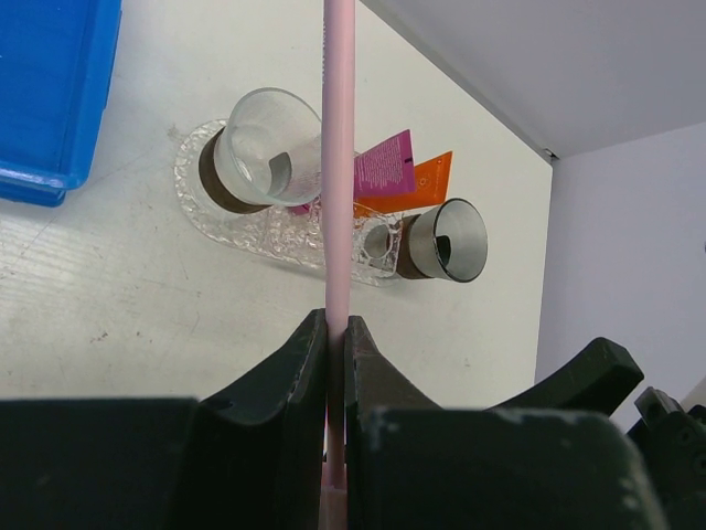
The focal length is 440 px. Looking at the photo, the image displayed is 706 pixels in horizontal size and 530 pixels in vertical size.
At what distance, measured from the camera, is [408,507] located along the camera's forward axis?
0.029 meters

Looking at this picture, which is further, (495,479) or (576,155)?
(576,155)

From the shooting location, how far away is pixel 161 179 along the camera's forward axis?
35.7cm

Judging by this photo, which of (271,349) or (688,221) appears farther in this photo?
(688,221)

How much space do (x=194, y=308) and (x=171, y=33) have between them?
0.237 metres

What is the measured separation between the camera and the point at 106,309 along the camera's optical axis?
32.6 cm

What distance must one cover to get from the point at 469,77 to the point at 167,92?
18.51 inches

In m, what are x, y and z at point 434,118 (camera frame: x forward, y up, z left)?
(0.582, 0.203, -0.112)

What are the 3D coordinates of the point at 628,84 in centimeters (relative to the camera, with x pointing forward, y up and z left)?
(61.2, 26.5, -39.7)

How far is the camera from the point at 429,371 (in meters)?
0.546

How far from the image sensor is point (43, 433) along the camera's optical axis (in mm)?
32

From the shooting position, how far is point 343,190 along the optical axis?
11.8cm

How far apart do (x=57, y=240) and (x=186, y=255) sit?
0.305 ft

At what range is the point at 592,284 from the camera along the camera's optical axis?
2.333 ft

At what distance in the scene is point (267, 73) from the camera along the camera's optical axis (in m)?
0.425

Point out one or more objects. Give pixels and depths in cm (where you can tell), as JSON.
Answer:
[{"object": "thin pale pink toothbrush", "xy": [338, 166], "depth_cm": 11.6}, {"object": "clear bumpy tray", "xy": [276, 232]}, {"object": "pink toothpaste tube", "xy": [384, 166], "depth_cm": 33.0}, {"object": "orange toothpaste tube", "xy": [429, 182], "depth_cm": 34.9}]

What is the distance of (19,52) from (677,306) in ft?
2.597
